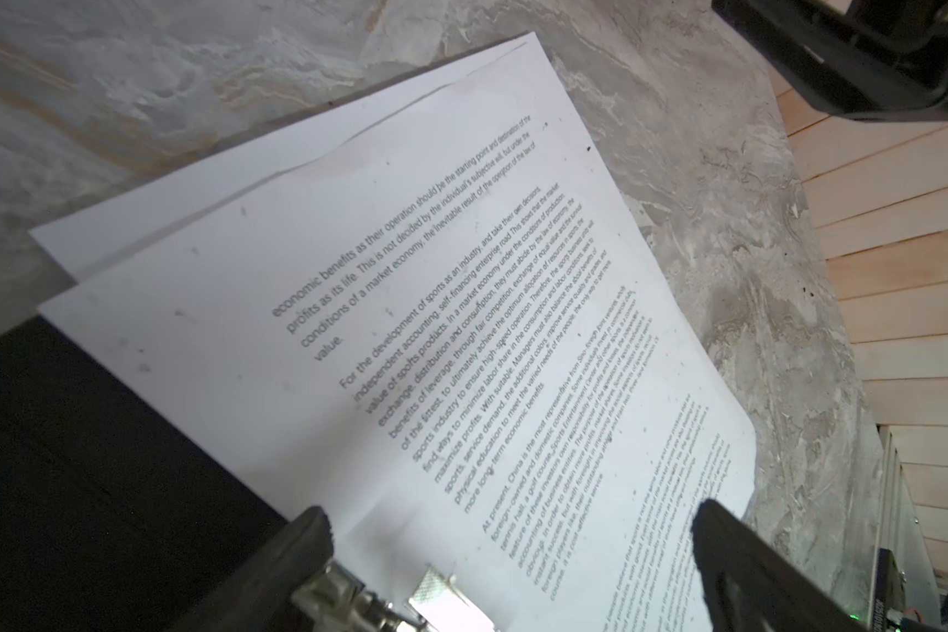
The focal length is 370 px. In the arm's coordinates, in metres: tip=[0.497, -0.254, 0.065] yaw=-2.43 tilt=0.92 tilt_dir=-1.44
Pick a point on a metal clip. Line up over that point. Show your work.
Metal clip: at (360, 600)
Going straight down, the gripper lands at: (431, 495)
Error right in the image ~ -0.023 m
Error up in the image ~ -0.024 m
Image right, in the arm's axes = (cos(yaw), sin(yaw)) = (cos(-2.43), sin(-2.43)) = (-0.757, -0.653)
Image up, in the arm's axes = (-sin(yaw), cos(yaw)) = (0.653, -0.757)
Move = error right * image right + error up * image up = -0.023 * (-0.757, -0.653) + (-0.024) * (0.653, -0.757) = (0.002, 0.033) m
New position = tip + move = (0.497, -0.254) + (0.002, 0.033) = (0.499, -0.221) m
Distance to move = sqrt(0.002**2 + 0.033**2) = 0.033 m
Lined up before moving (within 0.02 m)? 0.033 >= 0.02, so no
